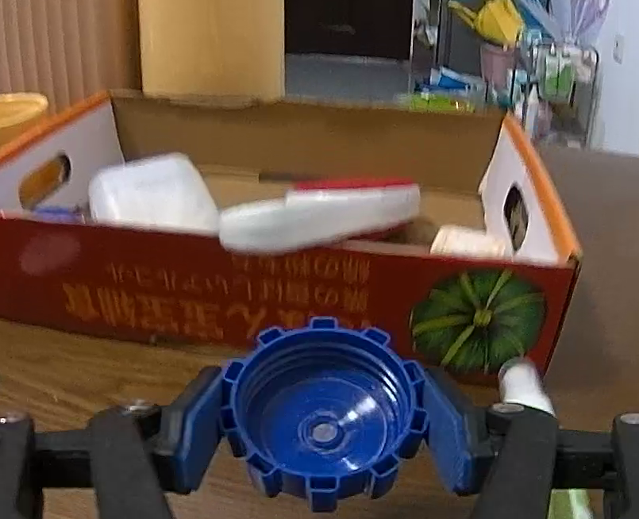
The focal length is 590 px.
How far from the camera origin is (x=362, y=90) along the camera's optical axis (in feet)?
12.98

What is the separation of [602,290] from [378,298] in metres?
0.18

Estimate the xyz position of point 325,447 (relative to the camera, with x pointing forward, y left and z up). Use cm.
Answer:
(13.3, -0.1, -4.4)

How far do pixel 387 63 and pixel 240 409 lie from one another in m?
4.56

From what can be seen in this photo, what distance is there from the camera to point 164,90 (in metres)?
0.51

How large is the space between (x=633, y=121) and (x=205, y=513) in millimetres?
1651

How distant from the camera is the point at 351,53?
14.719 ft

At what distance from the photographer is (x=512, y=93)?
2190 mm

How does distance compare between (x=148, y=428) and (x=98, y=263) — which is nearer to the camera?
(x=148, y=428)

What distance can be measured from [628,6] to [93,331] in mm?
1799

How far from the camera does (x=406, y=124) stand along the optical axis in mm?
436

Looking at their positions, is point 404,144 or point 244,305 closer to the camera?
point 244,305

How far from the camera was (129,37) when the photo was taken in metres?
0.51

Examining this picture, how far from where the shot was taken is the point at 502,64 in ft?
7.84

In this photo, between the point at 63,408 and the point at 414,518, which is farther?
the point at 63,408

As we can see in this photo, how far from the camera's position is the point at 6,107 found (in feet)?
1.44

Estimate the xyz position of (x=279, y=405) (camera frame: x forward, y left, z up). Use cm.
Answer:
(14.1, 1.0, -3.6)
